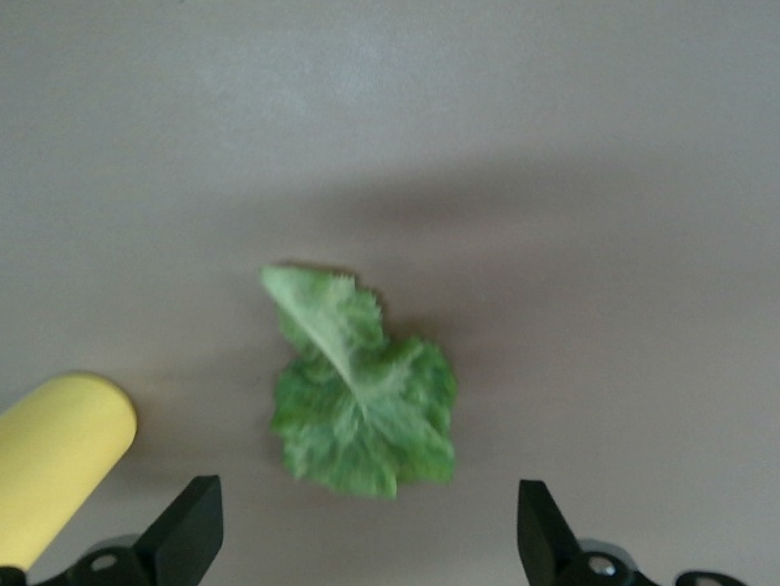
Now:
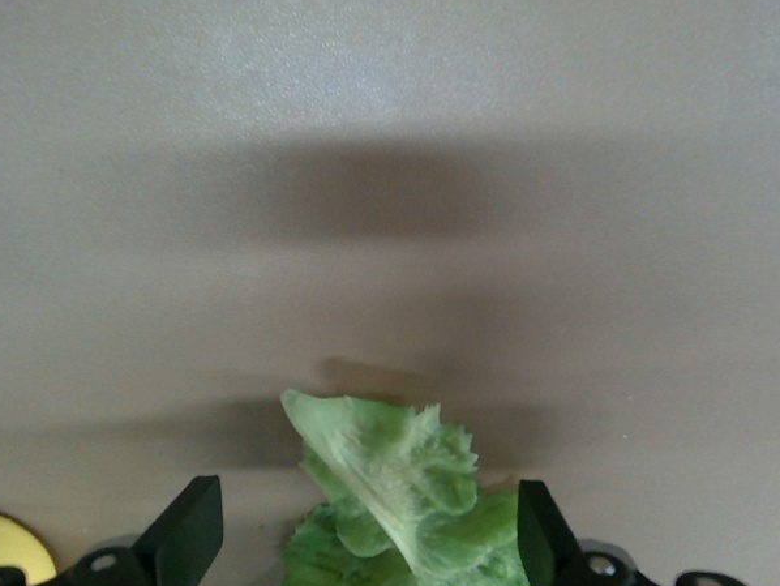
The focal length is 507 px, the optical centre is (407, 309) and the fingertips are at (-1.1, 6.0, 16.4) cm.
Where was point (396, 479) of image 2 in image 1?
[330, 323]
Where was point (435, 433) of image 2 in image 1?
[352, 294]
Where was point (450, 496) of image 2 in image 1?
[367, 336]
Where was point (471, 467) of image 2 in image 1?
[377, 316]
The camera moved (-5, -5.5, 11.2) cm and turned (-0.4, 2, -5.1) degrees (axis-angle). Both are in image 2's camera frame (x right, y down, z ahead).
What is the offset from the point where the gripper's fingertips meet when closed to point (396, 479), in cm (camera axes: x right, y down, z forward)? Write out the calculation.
Match in image 1: (330, 323)
Lens distortion: small
Without the rotation = (330, 323) rotated by (0.4, -2, 5.1) degrees = (311, 312)
Disparity in y = 312 - 479 = -167 px
Pixels from centre = 312 - 309 = 3 px
Depth = (focal length * move down - pixels from centre * move ahead) / disparity = (507 * (-5.5) - 3 * 11.2) / (-167) = (-2788.5 - 33.6) / (-167) = -2822.1 / (-167) = 16.9 cm
Right of the camera = (x - centre x) * depth / focal length = (396 - 407) * 16.9 / 507 = -0.4 cm
Down from the camera = (y - centre y) * depth / focal length = (479 - 309) * 16.9 / 507 = 5.7 cm
Offset = (right, down, depth) - fingertips = (-0.4, 5.7, 16.9) - (-1.1, 6.0, 16.4) = (0.7, -0.3, 0.5) cm
Would the fingertips close on that exact spot? maybe
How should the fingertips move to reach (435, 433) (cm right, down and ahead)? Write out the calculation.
Match in image 1: (352, 294)
Lens distortion: small
Without the rotation = (352, 294) rotated by (0.4, -2, 5.1) degrees = (336, 285)
Disparity in y = 285 - 433 = -148 px
Pixels from centre = 285 - 309 = -24 px
Depth = (focal length * move down - pixels from centre * move ahead) / disparity = (507 * (-5.5) - (-24) * 11.2) / (-148) = (-2788.5 - (-268.8)) / (-148) = -2519.7 / (-148) = 17.0 cm
Right of the camera = (x - centre x) * depth / focal length = (435 - 407) * 17.0 / 507 = 0.9 cm
Down from the camera = (y - centre y) * depth / focal length = (433 - 309) * 17.0 / 507 = 4.2 cm
Offset = (right, down, depth) - fingertips = (0.9, 4.2, 17.0) - (-1.1, 6.0, 16.4) = (2.0, -1.8, 0.6) cm
Would the fingertips close on that exact spot? maybe
